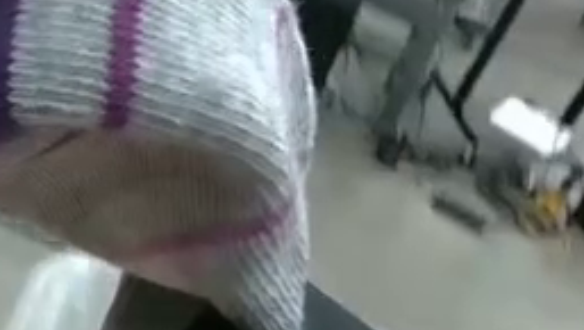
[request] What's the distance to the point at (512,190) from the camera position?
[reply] 3.09 meters
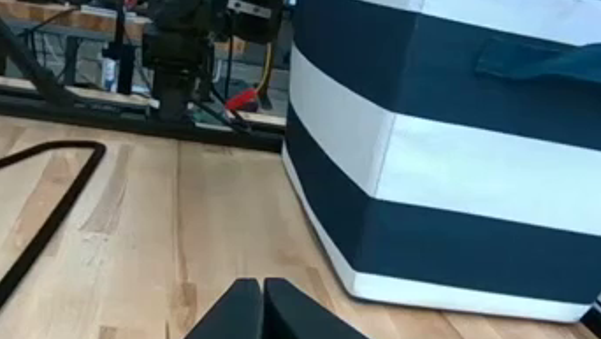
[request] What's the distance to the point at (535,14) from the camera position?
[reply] 0.38 meters
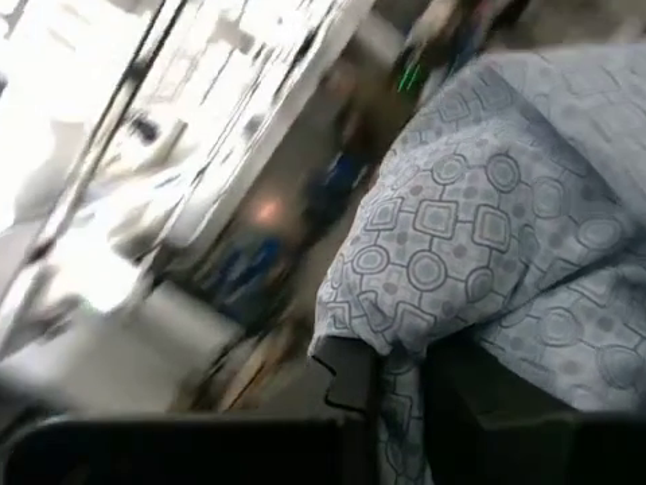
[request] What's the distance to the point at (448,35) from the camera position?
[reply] 2.87 meters
